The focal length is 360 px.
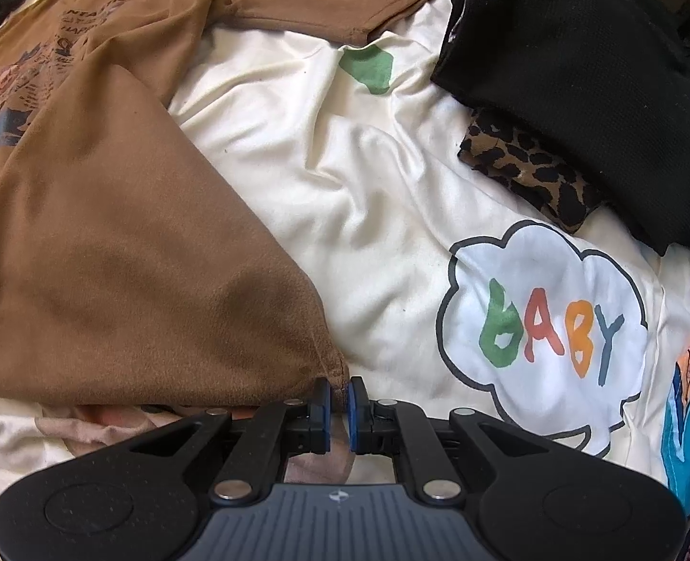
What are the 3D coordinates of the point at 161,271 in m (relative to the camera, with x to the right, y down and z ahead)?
(-0.082, -0.005, 0.144)

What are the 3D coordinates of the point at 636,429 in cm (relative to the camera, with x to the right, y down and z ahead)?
(19.7, 9.6, 16.3)

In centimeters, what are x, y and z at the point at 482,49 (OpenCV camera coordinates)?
(8.2, -14.0, 16.9)

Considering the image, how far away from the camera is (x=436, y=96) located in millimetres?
212

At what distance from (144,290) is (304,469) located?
4.27 inches

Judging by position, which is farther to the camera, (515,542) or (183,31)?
(183,31)

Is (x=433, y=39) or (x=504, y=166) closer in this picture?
(x=504, y=166)

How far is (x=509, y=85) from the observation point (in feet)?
0.573

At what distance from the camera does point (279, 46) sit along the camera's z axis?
0.227 meters

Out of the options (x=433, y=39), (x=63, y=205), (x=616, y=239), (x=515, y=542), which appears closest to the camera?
(x=515, y=542)

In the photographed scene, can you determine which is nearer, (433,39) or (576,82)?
(576,82)

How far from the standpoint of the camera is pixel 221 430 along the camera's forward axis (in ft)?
0.255

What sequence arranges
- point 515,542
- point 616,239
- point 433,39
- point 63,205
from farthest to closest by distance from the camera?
point 433,39
point 616,239
point 63,205
point 515,542

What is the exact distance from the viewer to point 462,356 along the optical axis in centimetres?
16.9

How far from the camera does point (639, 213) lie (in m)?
0.169

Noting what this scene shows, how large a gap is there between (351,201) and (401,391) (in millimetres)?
101

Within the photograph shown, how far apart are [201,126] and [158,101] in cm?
4.4

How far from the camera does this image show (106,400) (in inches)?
5.10

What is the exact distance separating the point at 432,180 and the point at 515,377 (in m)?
0.116

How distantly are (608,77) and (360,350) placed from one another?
225 mm

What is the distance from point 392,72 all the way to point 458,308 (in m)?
0.167

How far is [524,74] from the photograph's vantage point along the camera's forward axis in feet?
0.549

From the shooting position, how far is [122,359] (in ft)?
0.441
